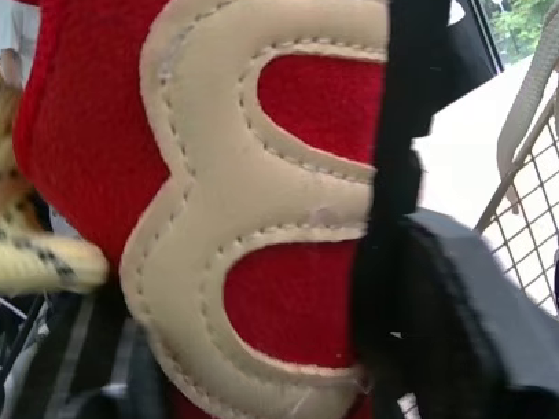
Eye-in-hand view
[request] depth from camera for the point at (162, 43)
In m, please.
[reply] The point at (162, 43) sits about 0.06 metres away.
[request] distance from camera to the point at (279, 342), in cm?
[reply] The depth is 8 centimetres.
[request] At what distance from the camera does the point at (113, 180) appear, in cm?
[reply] Approximately 7 centimetres.
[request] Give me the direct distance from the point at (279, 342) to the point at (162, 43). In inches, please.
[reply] 2 inches
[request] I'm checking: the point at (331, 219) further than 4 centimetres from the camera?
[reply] yes
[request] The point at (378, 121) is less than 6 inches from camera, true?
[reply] yes
